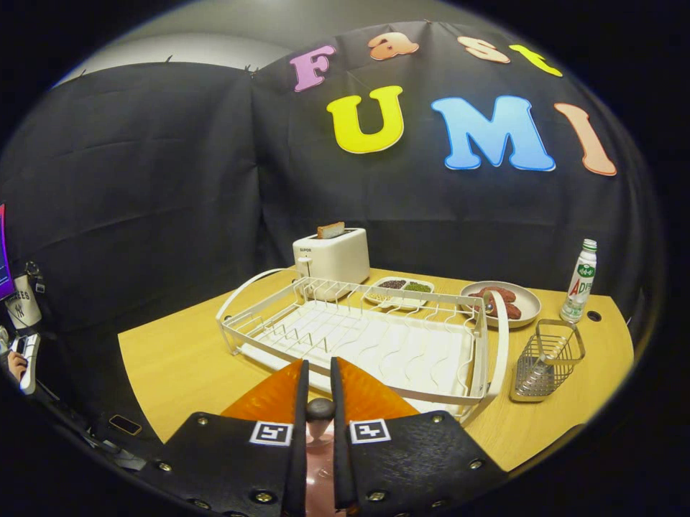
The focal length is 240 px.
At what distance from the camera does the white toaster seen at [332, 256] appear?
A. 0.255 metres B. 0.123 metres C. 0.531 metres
C.
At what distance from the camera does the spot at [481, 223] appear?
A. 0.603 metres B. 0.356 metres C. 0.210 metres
A.
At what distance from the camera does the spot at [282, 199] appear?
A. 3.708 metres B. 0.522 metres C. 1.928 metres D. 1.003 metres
D.
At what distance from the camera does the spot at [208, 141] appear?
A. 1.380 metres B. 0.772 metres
B.
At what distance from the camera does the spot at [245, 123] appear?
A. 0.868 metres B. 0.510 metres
A.
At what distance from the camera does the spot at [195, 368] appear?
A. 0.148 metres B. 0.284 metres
B.
